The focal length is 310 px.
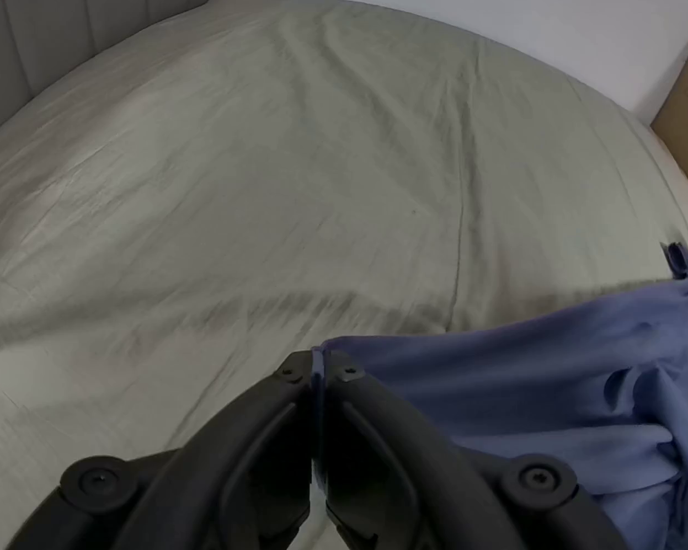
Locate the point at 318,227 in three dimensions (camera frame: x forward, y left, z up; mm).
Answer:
(204, 17, 31)

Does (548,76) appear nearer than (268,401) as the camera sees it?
No

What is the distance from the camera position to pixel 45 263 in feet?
0.49

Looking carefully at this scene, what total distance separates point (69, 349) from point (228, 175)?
0.539 feet

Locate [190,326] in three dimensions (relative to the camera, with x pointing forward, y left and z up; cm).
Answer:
(15.8, 8.3, -3.0)

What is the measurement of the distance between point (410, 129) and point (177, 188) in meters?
0.22

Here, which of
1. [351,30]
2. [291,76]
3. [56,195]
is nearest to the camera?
[56,195]

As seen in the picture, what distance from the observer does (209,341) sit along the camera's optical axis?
0.512ft

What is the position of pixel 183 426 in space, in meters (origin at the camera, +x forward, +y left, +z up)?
(0.132, 0.076, -0.078)

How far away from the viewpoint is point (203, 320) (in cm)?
16.1

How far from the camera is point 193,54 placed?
32.2 cm

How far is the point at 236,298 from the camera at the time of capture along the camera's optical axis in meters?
0.17

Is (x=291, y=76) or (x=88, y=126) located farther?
(x=291, y=76)

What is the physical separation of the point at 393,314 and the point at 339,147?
150 millimetres

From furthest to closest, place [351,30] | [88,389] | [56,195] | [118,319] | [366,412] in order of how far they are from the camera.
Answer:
[351,30]
[56,195]
[118,319]
[88,389]
[366,412]

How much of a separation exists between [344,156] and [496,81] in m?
0.38

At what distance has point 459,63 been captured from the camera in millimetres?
429

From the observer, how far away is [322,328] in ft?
0.56

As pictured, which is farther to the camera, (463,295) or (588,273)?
(588,273)

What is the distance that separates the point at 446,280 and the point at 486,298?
31 mm

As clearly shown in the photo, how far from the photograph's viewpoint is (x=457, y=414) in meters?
0.16

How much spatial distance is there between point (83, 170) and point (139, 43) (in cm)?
34.1

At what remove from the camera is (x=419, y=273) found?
0.20 meters
